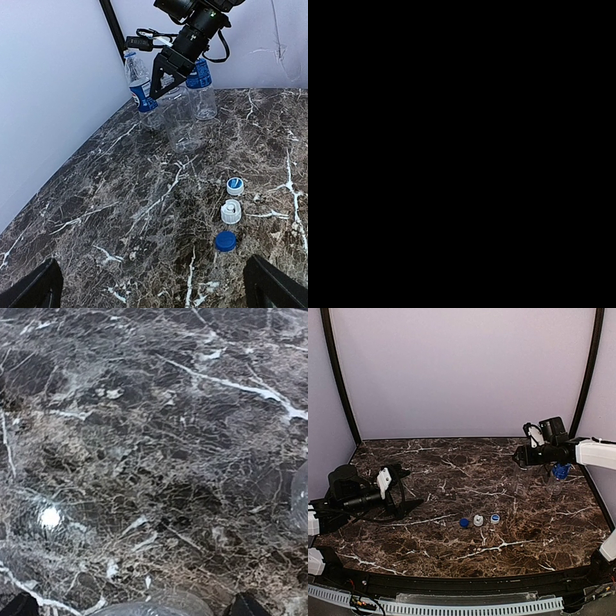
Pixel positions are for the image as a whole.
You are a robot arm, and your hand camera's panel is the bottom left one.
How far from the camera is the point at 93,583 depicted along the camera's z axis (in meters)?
0.235

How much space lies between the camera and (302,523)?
0.204 meters

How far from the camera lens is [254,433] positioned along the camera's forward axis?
262 millimetres

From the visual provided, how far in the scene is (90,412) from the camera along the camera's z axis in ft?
0.961

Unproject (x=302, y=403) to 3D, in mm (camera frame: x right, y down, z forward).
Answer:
(140, -53, 265)

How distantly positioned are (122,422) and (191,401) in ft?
0.218

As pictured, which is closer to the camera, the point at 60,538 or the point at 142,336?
the point at 60,538

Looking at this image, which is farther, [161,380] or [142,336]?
[142,336]

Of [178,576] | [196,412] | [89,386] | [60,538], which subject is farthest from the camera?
[89,386]

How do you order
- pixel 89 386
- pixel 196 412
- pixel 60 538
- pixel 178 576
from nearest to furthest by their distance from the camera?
pixel 178 576 < pixel 60 538 < pixel 196 412 < pixel 89 386

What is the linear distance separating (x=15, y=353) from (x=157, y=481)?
0.802 ft

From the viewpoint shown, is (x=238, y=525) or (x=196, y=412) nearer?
(x=238, y=525)

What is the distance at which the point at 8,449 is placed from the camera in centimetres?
29.3

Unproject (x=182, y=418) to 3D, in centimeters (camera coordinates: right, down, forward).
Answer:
(2.6, -3.8, 27.6)

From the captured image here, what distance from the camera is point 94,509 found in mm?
258

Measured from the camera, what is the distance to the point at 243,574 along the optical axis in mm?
222

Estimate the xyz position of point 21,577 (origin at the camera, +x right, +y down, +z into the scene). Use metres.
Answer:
(-0.116, 0.103, 0.244)

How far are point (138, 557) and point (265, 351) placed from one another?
0.761ft

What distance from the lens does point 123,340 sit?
32.1cm

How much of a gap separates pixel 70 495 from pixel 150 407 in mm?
108

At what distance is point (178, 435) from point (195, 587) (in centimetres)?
12.9

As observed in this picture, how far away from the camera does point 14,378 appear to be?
32.8 centimetres

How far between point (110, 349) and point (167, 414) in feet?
0.346
